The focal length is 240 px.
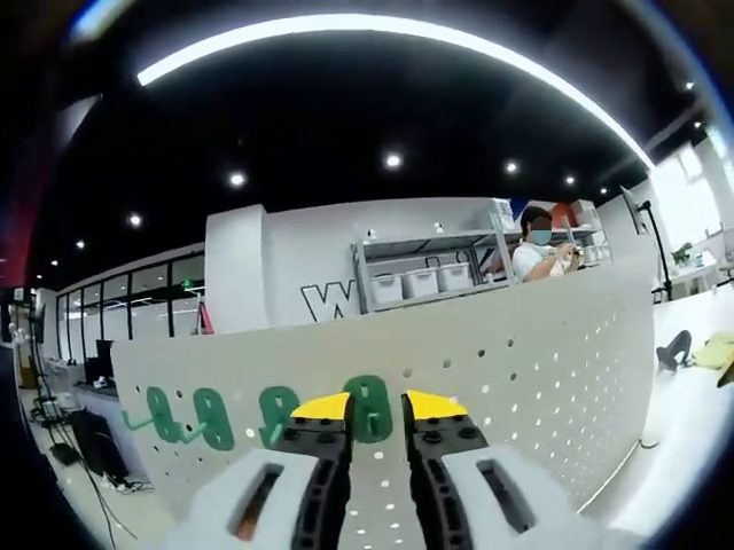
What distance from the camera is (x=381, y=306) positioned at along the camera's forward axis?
208.3cm

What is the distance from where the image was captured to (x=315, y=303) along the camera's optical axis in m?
2.556

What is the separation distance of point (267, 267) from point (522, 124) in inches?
135.55

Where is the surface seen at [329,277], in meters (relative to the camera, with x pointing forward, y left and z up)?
(2.637, 0.477, 0.023)

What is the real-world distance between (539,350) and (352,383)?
0.463ft

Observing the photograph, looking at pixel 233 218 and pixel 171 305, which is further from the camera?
pixel 171 305

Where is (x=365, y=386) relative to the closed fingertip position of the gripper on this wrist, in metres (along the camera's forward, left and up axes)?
(0.006, 0.002, -0.011)

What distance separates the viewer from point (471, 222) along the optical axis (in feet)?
9.588

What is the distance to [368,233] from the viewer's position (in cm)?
215.3

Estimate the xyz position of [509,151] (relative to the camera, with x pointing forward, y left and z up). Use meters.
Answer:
(2.551, -1.836, 1.724)

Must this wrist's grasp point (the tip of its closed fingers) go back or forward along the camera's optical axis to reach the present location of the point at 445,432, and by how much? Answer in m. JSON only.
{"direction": "back", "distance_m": 0.055}

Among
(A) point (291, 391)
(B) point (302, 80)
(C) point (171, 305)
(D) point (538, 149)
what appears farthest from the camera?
(C) point (171, 305)

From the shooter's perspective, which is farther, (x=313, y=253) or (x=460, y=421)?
(x=313, y=253)

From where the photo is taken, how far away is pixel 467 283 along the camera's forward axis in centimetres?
219.0

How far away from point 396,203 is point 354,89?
5.088 feet

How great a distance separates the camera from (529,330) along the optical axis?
0.151 m

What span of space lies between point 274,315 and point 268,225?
1.075m

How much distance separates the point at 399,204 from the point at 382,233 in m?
0.480

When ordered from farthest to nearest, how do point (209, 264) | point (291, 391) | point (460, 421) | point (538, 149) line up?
point (538, 149) → point (209, 264) → point (291, 391) → point (460, 421)

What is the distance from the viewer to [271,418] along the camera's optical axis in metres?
0.119

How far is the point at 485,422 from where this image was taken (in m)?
0.134

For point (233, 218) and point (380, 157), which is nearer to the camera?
point (233, 218)

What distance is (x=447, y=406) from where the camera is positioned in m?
0.088

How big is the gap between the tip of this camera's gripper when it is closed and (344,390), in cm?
1.9

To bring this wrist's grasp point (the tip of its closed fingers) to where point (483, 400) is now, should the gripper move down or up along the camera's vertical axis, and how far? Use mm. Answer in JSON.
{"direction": "down", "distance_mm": 31}

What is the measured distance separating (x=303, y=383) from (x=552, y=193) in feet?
16.352

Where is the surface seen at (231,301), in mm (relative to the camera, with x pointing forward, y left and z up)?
(2137, 1429, -221)
